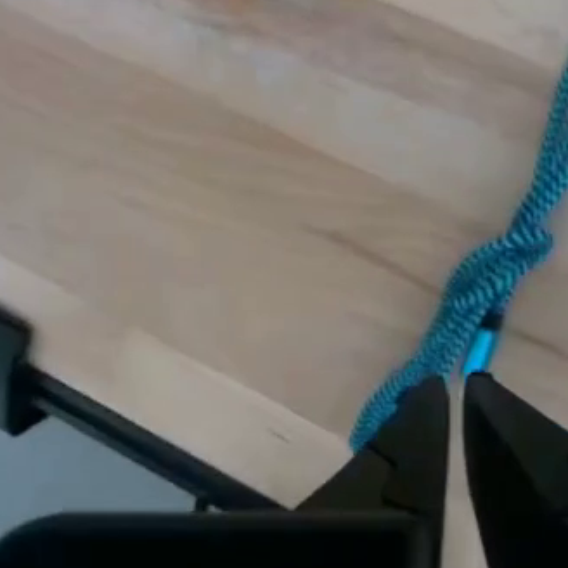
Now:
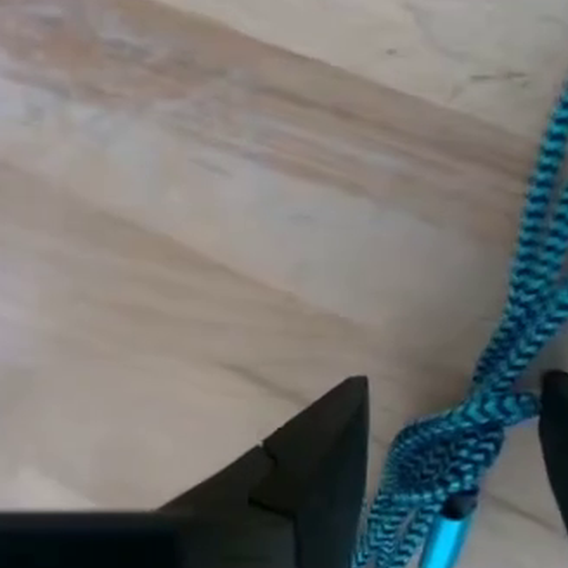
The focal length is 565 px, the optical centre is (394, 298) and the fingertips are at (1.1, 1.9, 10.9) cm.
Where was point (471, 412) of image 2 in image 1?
[511, 239]
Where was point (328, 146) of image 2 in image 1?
[419, 72]
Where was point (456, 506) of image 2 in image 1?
[490, 321]
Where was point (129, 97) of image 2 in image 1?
[276, 35]
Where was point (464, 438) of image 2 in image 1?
[505, 260]
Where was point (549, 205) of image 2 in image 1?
out of view
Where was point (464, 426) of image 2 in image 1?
[506, 248]
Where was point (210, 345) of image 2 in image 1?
[307, 216]
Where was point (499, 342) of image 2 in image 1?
[530, 197]
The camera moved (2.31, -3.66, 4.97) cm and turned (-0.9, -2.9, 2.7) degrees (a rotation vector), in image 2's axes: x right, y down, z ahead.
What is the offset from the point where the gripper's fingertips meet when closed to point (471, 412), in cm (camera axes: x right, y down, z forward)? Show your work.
Match in image 1: (511, 239)
Lens distortion: small
Without the rotation = (511, 239) rotated by (0.9, 2.9, -2.7) degrees = (538, 223)
Disparity in y = 223 - 412 = -189 px
Pixels from centre = 223 - 298 = -75 px
Depth = (focal length * move down - pixels from centre * move ahead) / disparity = (565 * (-3.66) - (-75) * 4.97) / (-189) = (-2067.9 - (-372.75)) / (-189) = -1695.15 / (-189) = 9.0 cm
Right of the camera = (x - centre x) * depth / focal length = (471 - 394) * 9.0 / 565 = 1.2 cm
Down from the camera = (y - centre y) * depth / focal length = (412 - 298) * 9.0 / 565 = 1.8 cm
From the fingertips = (right, down, depth) - fingertips = (1.2, 1.8, 9.0) - (1.1, 1.9, 10.9) = (0.1, -0.1, -1.9) cm
Would closing now pinch that exact spot? yes
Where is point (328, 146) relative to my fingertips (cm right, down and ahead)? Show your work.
Match in image 1: (419, 72)
Lens distortion: small
Without the rotation = (419, 72) rotated by (0.9, 2.9, -2.7) degrees = (437, 59)
Disparity in x = 437 - 328 = 109 px
Pixels from centre = 437 - 394 = 43 px
Depth = (focal length * move right - pixels from centre * move ahead) / disparity = (565 * 2.31 - 43 * 4.97) / 109 = (1305.15 - 213.71) / 109 = 1091.44 / 109 = 10.0 cm
Right of the camera = (x - centre x) * depth / focal length = (328 - 394) * 10.0 / 565 = -1.2 cm
Down from the camera = (y - centre y) * depth / focal length = (146 - 298) * 10.0 / 565 = -2.7 cm
From the fingertips = (right, down, depth) - fingertips = (-1.2, -2.7, 10.0) - (1.1, 1.9, 10.9) = (-2.3, -4.6, -0.9) cm
Would closing now pinch that exact spot? no
